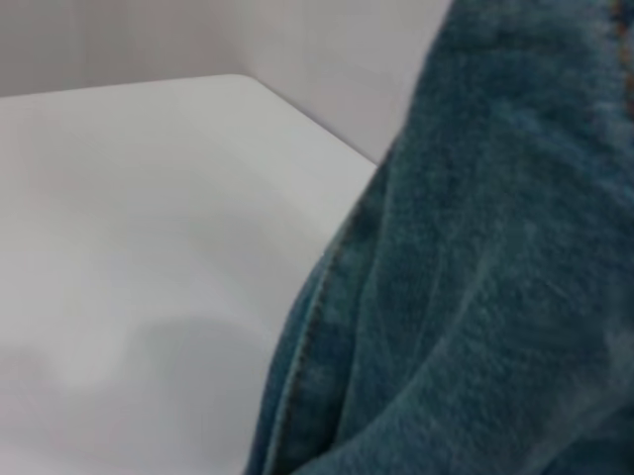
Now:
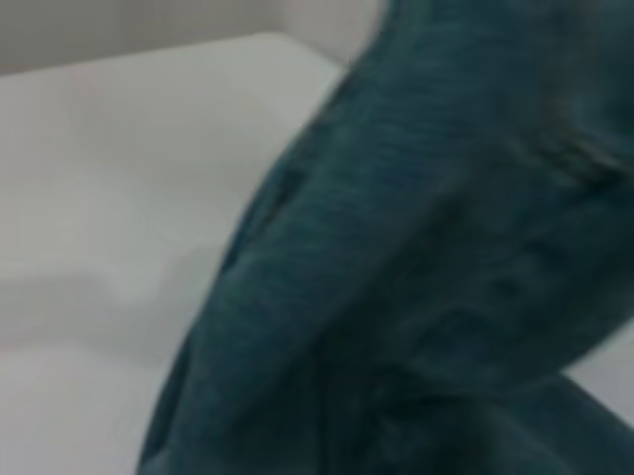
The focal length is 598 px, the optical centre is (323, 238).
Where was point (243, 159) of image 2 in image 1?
[189, 220]
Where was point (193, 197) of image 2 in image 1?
[128, 263]
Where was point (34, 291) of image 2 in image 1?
out of view
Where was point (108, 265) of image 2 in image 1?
[18, 345]
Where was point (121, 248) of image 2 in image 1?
[36, 324]
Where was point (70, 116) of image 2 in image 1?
[5, 157]
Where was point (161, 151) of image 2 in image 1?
[100, 206]
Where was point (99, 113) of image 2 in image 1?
[37, 156]
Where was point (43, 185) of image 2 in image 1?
out of view
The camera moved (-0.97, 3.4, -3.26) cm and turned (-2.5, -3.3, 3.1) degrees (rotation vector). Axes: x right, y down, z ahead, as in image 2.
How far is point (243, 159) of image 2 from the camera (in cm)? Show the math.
Same point in image 1: (189, 220)
Lens distortion: small
Without the rotation = (189, 220) rotated by (2.5, 3.3, -3.1) degrees = (223, 200)
Parallax in y = 200 − 159 = 41 px
Pixels from centre = 200 − 238 = -38 px
Depth = (focal length × move down − pixels from centre × move ahead) / parallax = (598 × 3.4 − (-38) × (-3.26)) / 41 = (2033.2 − 123.88) / 41 = 1909.32 / 41 = 46.6 cm
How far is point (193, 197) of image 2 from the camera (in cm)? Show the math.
Same point in image 1: (128, 263)
Lens distortion: small
Without the rotation = (128, 263) rotated by (2.5, 3.3, -3.1) degrees = (167, 246)
Parallax in y = 246 − 197 = 49 px
Pixels from centre = 246 − 238 = 8 px
Depth = (focal length × move down − pixels from centre × move ahead) / parallax = (598 × 3.4 − 8 × (-3.26)) / 49 = (2033.2 − (-26.08)) / 49 = 2059.28 / 49 = 42.0 cm
